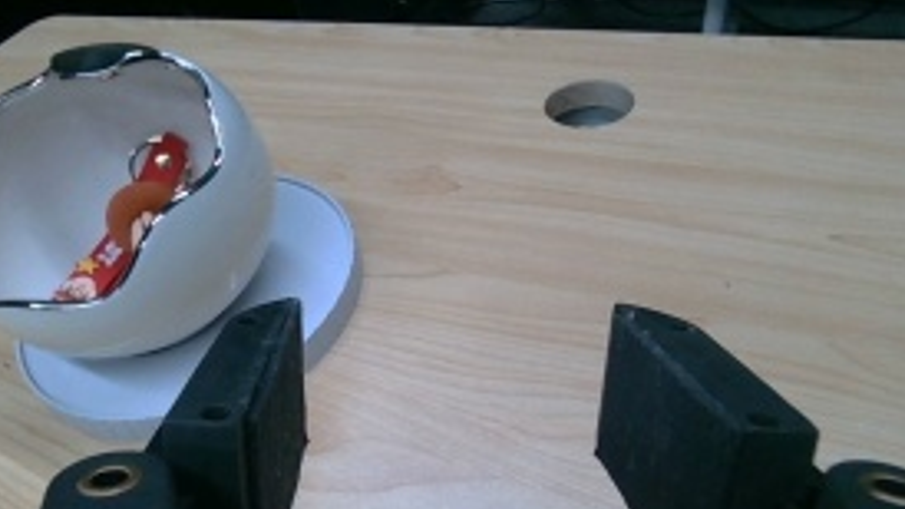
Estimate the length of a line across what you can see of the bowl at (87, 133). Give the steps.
Real span ≈ 12.6 cm
Edge pixels: (32, 342), (193, 65)
Apparent span = sqrt((193 - 32)^2 + (342 - 65)^2) = 320 px
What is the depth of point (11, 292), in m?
0.307
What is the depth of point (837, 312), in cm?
27.8
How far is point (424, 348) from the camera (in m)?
0.304
